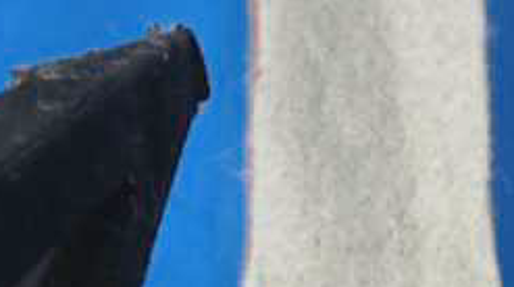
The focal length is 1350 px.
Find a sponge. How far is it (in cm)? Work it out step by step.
Location: (369, 267)
Edge pixels: (251, 122), (490, 125)
Size in pixels = sqrt((490 - 251)**2 + (125 - 122)**2) = 239 px
Physical size ~ 5.3 cm
Depth = focal length * physical size / size in pixels = 1350 * 5.3 / 239 = 29.9 cm
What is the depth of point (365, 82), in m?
0.30
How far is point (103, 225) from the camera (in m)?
0.13
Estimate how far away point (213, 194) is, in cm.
32.0
